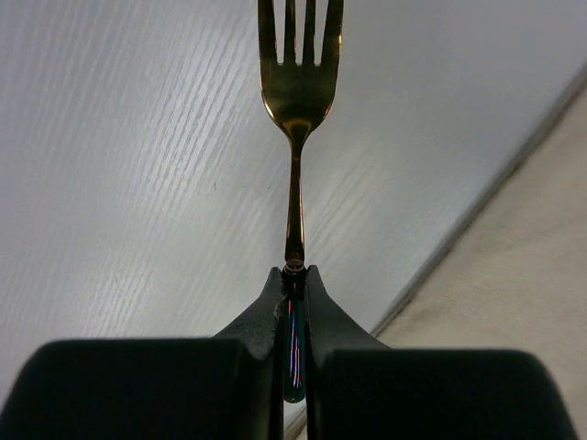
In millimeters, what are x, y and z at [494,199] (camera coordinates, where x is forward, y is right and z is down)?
(182, 100, -11)

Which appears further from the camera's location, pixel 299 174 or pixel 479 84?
pixel 479 84

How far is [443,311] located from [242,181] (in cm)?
14.2

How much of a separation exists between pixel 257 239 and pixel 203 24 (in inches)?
3.96

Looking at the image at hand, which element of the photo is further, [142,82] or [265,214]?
[265,214]

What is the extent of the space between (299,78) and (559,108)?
0.414 ft

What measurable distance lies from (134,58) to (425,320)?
0.206 metres

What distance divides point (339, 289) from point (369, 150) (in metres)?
0.081

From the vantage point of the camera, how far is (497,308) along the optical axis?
0.711ft

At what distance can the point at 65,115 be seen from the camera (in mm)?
155

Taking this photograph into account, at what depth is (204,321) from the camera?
0.212 meters

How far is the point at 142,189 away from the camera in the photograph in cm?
17.2

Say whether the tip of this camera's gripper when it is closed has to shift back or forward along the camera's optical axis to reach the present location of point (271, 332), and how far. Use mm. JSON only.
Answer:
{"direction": "back", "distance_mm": 71}

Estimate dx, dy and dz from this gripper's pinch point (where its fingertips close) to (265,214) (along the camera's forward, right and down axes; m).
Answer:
(0.032, -0.015, -0.022)

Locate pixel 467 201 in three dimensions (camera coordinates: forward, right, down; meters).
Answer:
(0.182, 0.086, -0.011)

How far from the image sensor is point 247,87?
0.153m

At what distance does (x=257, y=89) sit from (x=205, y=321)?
5.31 inches

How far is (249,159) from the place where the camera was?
0.549 ft

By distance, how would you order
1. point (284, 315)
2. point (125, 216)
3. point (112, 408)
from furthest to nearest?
1. point (125, 216)
2. point (284, 315)
3. point (112, 408)

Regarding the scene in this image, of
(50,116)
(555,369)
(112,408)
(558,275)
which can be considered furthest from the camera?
(555,369)

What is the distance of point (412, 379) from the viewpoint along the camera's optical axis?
0.104 ft

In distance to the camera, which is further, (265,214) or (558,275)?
(558,275)

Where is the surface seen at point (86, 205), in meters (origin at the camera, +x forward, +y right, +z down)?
(0.175, -0.104, -0.008)

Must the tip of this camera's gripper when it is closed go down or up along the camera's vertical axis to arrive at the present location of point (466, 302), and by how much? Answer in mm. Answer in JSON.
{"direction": "down", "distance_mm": 29}

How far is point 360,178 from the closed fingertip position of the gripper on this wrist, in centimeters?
5.7

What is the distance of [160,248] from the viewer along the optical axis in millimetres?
188

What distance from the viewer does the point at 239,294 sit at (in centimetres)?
20.4
